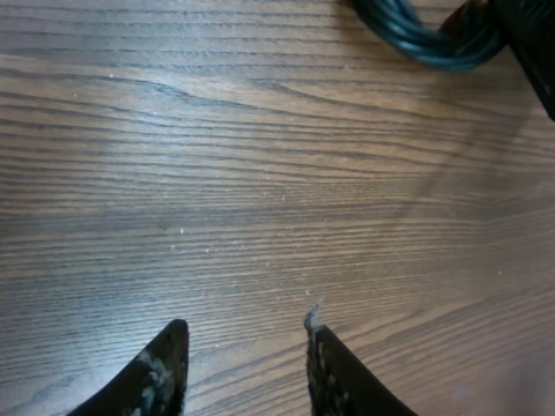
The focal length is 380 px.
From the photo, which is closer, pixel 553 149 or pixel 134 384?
pixel 134 384

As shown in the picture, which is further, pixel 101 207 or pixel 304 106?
pixel 304 106

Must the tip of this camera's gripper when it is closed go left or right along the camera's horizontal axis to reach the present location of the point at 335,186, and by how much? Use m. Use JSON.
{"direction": "right", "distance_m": 0.044}

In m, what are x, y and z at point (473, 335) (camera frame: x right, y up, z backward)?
(0.176, -0.116, -0.348)

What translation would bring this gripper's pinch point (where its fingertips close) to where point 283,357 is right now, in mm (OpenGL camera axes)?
(11, -70, -166)

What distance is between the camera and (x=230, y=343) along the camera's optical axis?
240 mm

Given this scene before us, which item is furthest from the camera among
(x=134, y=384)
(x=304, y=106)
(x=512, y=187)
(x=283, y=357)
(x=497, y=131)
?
(x=512, y=187)

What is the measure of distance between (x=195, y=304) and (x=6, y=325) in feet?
0.322

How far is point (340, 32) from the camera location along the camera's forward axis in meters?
0.225

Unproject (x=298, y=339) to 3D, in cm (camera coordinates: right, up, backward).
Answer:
(1.4, -9.2, -26.4)

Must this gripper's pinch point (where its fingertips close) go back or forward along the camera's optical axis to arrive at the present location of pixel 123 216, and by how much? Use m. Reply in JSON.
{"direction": "forward", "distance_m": 0.099}

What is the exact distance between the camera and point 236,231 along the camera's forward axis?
0.225m

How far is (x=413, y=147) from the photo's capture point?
269 mm

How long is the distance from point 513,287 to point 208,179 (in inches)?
12.16

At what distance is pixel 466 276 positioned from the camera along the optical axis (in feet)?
1.068

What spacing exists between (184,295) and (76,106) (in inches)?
4.62

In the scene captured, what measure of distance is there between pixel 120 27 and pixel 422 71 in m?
0.191

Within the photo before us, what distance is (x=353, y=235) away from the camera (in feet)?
0.864

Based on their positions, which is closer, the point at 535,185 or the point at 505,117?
the point at 505,117

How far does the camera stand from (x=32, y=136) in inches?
6.63

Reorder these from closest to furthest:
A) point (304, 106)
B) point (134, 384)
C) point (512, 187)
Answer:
point (134, 384)
point (304, 106)
point (512, 187)

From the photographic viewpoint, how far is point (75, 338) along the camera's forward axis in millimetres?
197

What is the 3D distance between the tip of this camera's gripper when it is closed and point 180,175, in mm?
128

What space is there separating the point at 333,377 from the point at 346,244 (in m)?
0.196

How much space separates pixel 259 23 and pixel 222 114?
53 mm

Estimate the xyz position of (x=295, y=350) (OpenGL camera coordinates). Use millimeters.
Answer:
(12, -100, -264)

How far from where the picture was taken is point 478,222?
1.037ft
